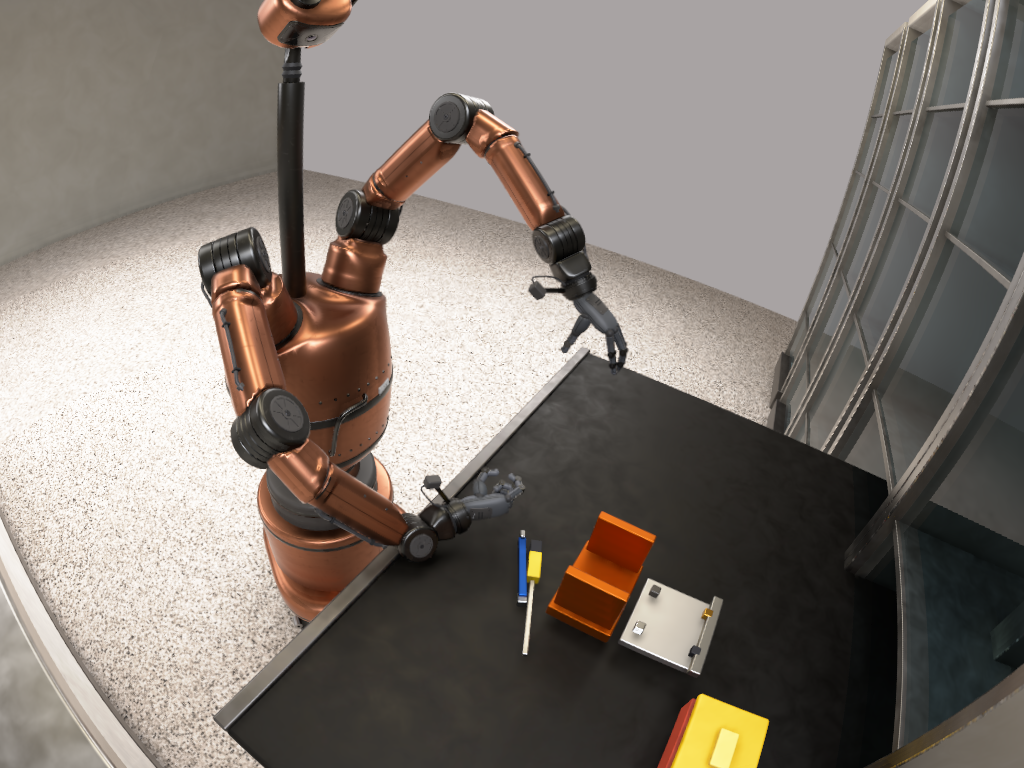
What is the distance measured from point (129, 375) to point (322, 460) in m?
2.461

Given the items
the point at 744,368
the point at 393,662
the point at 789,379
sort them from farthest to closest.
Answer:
1. the point at 744,368
2. the point at 789,379
3. the point at 393,662

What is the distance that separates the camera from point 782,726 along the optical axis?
631 mm

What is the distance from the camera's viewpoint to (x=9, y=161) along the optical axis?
9.533ft

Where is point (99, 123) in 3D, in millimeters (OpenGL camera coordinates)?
(-4242, 2679, -3638)

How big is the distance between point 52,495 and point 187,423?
0.768 m

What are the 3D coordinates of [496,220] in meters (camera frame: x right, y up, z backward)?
(-0.158, 1.666, -5.090)

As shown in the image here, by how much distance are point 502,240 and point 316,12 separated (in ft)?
13.188

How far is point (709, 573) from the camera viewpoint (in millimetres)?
894

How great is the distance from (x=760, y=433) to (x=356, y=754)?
1.206 metres

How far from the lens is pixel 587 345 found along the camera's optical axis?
3212 mm

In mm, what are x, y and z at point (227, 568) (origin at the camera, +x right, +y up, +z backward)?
(-1019, -661, -1579)

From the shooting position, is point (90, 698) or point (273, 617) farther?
point (273, 617)

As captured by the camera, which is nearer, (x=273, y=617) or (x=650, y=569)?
(x=650, y=569)

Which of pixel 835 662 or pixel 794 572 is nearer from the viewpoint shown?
pixel 835 662

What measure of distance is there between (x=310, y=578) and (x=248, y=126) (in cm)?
621.5

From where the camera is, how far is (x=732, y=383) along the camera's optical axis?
309.2 centimetres

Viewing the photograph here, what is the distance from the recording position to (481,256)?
4206mm

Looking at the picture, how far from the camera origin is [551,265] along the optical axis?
0.856 m

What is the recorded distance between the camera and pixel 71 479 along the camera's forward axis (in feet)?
5.550

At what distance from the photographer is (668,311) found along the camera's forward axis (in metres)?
3.835

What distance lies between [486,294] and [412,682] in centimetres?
314.1

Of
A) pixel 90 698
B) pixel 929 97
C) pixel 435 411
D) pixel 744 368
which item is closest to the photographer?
pixel 90 698
